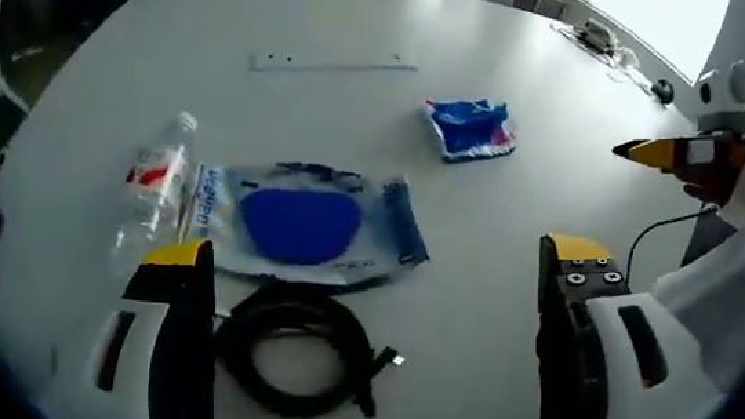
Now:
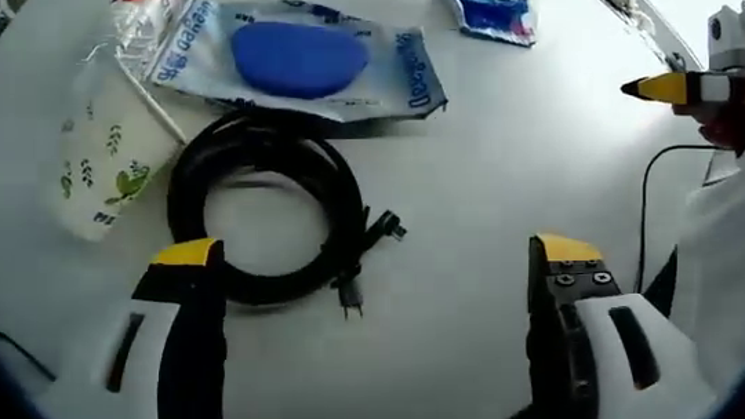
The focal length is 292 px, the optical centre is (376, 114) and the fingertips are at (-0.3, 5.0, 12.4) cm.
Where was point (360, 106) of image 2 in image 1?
[359, 268]
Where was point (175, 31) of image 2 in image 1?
[192, 204]
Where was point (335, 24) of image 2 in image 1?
[330, 181]
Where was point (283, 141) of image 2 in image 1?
[303, 306]
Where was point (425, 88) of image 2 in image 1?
[411, 246]
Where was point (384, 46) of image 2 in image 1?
[374, 200]
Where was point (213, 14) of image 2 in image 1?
[220, 182]
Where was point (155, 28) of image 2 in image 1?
[174, 206]
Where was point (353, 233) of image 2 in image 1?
[363, 368]
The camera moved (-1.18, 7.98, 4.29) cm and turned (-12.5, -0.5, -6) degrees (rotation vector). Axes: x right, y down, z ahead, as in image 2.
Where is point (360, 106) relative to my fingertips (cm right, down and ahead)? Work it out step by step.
Match in image 1: (359, 268)
Lens distortion: too large to triangulate
Depth ~ 19.6 cm
Right of the camera = (x - centre x) * depth / focal length = (360 - 376) * 19.6 / 292 = -1.1 cm
Down from the camera = (y - centre y) * depth / focal length = (106 - 114) * 19.6 / 292 = -0.5 cm
Offset = (right, down, depth) - fingertips = (-1.1, -0.5, 19.6) - (-0.3, 5.0, 12.4) = (-0.8, -5.5, 7.2) cm
Is that point where the fingertips would close? no
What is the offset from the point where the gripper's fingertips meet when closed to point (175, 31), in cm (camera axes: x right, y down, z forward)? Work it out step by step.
Match in image 1: (192, 204)
Lens distortion: too large to triangulate
Depth ~ 17.7 cm
Right of the camera ~ -15.3 cm
Down from the camera ~ -6.3 cm
Offset = (right, down, depth) - fingertips = (-15.3, -6.3, 17.7) - (-0.3, 5.0, 12.4) = (-15.0, -11.3, 5.3) cm
Is that point where the fingertips would close? no
